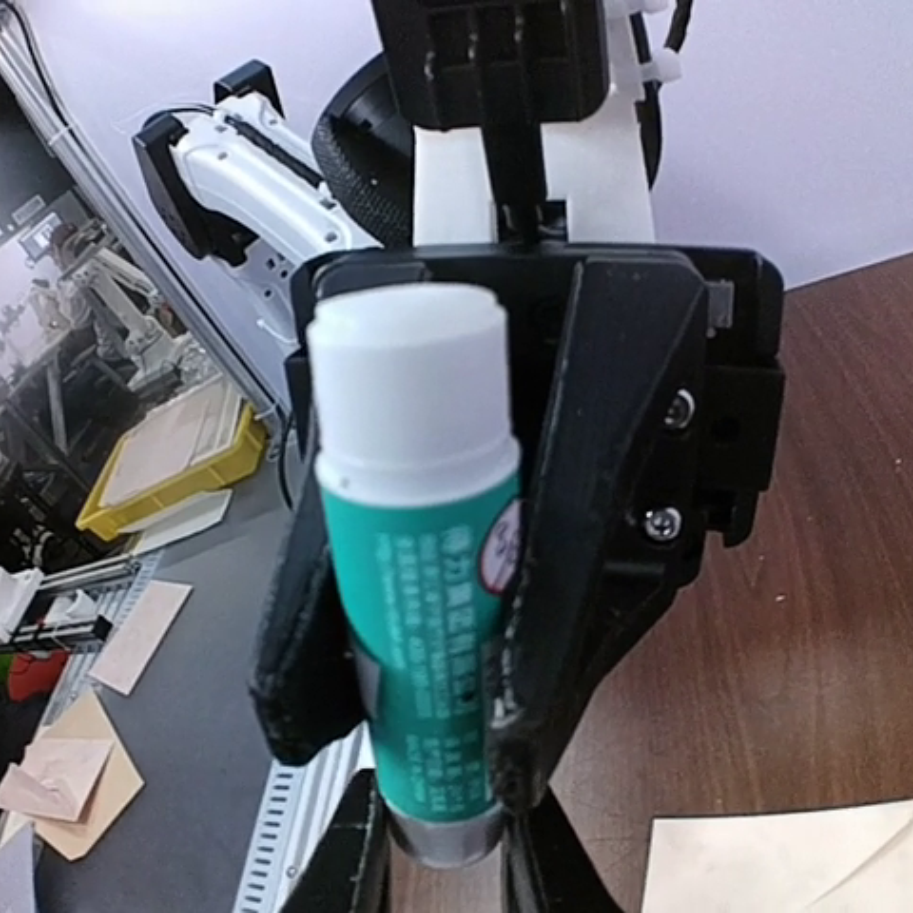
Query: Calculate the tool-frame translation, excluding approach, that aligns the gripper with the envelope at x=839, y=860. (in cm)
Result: right: 22.0 cm, then down: 22.0 cm
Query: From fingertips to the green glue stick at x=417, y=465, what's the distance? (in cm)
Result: 6.6 cm
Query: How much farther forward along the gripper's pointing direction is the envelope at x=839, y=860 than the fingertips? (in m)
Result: 0.083 m
